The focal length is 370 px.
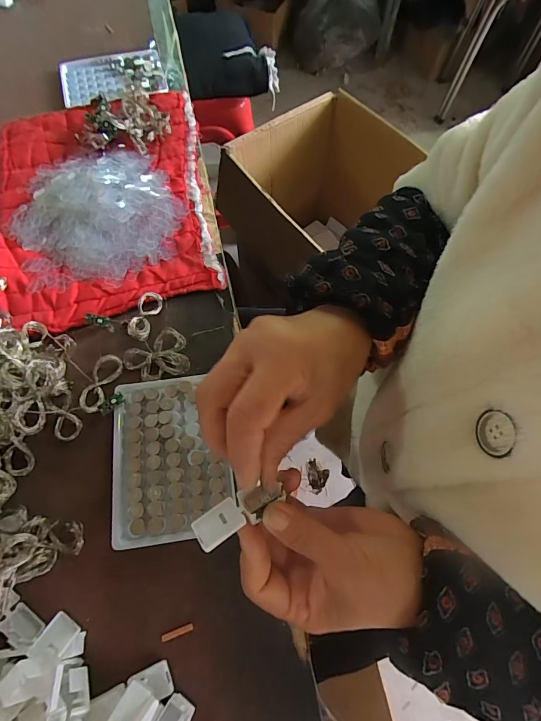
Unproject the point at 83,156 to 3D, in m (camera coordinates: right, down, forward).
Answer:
(-0.215, -0.234, 0.425)

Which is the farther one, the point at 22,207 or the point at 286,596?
the point at 22,207

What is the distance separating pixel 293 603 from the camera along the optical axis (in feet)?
0.711

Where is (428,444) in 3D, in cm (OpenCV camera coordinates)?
(9.8, 5.3, 23.0)

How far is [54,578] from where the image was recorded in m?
0.269

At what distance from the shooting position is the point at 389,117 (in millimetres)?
1546

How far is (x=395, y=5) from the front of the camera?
1.539 m

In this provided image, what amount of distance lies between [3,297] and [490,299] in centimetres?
40.1

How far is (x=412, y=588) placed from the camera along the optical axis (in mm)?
211

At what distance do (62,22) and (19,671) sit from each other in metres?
0.788

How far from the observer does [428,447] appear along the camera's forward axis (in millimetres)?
230

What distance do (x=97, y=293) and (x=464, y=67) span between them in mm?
1735

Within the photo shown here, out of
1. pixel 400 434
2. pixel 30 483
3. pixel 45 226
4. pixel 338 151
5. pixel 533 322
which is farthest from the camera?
pixel 338 151

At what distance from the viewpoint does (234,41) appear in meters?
0.850

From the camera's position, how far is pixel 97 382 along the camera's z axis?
0.325m

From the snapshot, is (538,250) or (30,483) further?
(30,483)

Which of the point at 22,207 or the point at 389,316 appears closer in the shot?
the point at 389,316

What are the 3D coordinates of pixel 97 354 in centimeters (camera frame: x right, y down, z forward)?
(-16.2, -0.5, 34.5)

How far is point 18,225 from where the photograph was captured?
0.386 m

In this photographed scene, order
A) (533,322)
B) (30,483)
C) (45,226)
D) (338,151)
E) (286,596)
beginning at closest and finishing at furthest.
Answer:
(533,322)
(286,596)
(30,483)
(45,226)
(338,151)

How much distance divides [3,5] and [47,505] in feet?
2.510

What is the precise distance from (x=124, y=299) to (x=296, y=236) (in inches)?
16.05

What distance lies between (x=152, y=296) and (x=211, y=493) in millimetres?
192
